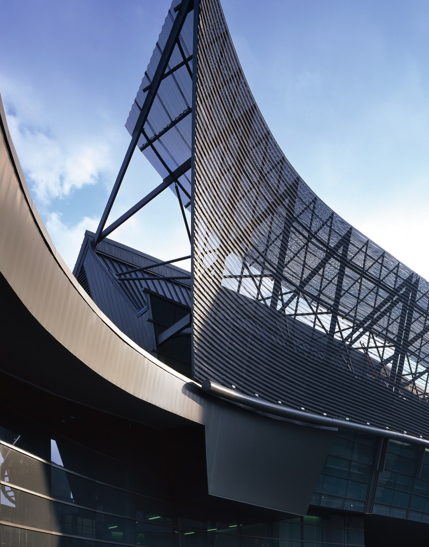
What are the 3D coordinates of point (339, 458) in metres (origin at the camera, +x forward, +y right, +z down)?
(27.40, 5.41, 8.03)

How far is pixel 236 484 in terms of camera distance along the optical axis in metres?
21.2

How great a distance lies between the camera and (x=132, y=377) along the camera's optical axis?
15.9 m

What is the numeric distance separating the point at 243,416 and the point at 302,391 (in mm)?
3994

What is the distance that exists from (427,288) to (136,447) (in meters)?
19.9

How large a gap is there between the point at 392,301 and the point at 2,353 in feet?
73.9

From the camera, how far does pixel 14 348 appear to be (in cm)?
1270

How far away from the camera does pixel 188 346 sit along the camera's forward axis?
28.6 m

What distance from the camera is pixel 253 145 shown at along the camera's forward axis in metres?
25.2

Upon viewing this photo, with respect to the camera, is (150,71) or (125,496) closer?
(125,496)

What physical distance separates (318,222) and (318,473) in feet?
35.2

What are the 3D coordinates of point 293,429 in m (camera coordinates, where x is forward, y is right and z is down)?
(23.79, 2.97, 5.85)

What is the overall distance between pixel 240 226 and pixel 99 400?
939cm

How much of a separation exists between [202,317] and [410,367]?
1546 centimetres

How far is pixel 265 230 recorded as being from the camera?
83.2ft

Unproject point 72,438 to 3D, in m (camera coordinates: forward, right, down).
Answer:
(17.28, -3.79, 4.41)

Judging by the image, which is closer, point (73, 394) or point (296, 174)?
point (73, 394)

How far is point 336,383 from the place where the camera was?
1035 inches

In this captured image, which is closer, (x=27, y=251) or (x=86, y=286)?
(x=27, y=251)

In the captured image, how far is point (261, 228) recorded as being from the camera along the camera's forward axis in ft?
82.4

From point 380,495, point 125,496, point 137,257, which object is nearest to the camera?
point 125,496

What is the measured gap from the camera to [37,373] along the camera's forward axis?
47.0 feet

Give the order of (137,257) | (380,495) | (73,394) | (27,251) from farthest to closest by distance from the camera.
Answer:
(137,257), (380,495), (73,394), (27,251)
